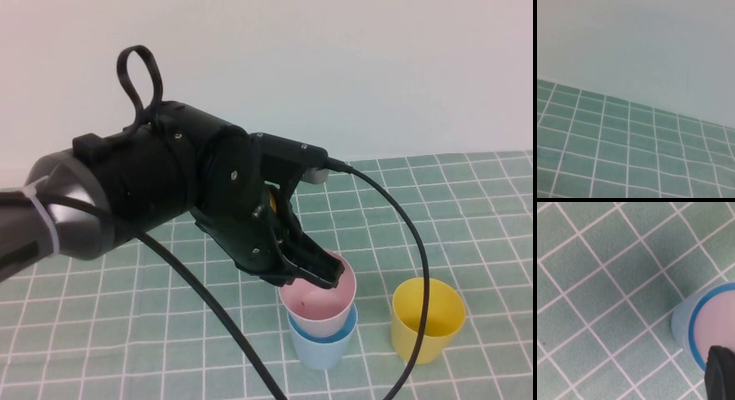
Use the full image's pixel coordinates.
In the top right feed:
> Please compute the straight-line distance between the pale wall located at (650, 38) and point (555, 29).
168 mm.
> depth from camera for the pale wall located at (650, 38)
578 mm.
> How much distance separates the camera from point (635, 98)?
639 mm.
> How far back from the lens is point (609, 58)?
598 mm.
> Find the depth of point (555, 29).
574 mm.
